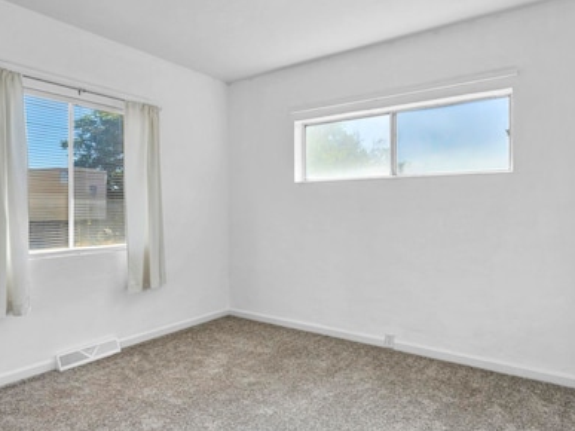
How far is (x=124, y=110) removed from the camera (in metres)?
3.49

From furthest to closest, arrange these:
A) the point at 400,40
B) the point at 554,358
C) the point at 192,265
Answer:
the point at 192,265 > the point at 400,40 > the point at 554,358

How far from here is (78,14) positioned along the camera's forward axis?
9.64 feet

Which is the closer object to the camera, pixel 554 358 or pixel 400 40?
pixel 554 358

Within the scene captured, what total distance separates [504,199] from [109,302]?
3233 millimetres

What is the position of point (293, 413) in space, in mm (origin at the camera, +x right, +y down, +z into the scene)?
(33, 1160, 2417)

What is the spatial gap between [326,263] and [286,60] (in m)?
1.98

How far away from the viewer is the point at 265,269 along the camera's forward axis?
433cm

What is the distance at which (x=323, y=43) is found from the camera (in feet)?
11.5

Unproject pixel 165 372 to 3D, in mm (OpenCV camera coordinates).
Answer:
(-902, 1155, 3028)

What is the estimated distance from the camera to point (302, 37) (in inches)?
133

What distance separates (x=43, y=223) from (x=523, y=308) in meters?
3.55

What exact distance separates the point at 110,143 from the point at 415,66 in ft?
8.62

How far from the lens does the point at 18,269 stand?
2736 millimetres

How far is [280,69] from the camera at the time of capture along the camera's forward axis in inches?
163

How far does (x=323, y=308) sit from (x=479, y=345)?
54.1 inches

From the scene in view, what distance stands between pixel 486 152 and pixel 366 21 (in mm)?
1356

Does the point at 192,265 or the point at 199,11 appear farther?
the point at 192,265

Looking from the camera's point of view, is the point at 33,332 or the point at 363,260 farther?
the point at 363,260

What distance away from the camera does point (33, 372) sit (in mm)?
2927

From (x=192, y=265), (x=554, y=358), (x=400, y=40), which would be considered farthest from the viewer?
(x=192, y=265)

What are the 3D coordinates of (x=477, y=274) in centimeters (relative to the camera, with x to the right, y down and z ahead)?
(143, 44, 311)

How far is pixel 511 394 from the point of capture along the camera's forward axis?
2.65 meters
